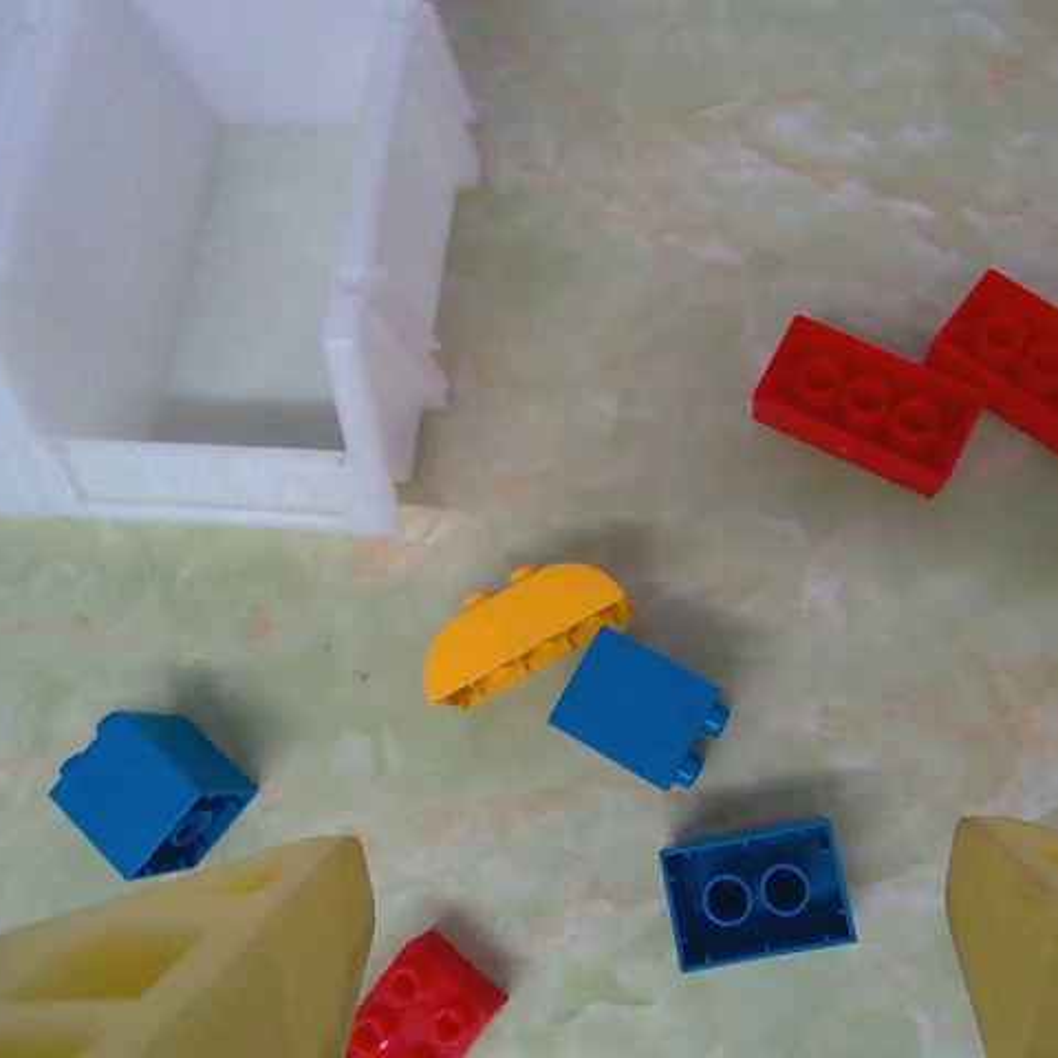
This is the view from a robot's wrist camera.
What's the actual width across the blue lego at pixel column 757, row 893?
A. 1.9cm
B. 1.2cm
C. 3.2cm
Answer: C
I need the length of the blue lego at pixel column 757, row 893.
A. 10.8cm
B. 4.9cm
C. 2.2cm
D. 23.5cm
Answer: B
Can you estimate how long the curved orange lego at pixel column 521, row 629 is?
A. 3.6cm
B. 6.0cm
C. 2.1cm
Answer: B
